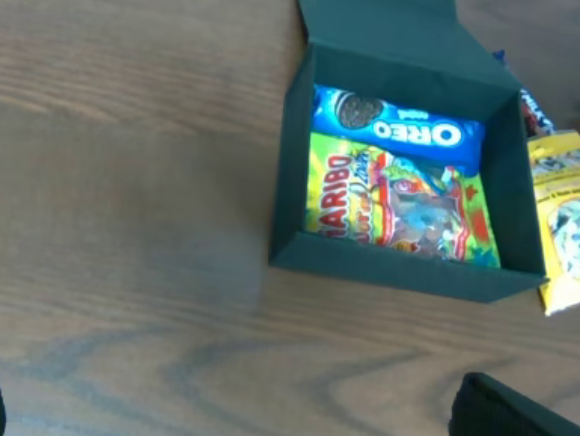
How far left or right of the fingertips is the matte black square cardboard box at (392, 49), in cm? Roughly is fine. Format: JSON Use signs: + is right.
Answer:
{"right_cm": 15}
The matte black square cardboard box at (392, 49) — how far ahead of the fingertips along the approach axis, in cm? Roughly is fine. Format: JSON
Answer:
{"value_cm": 40}
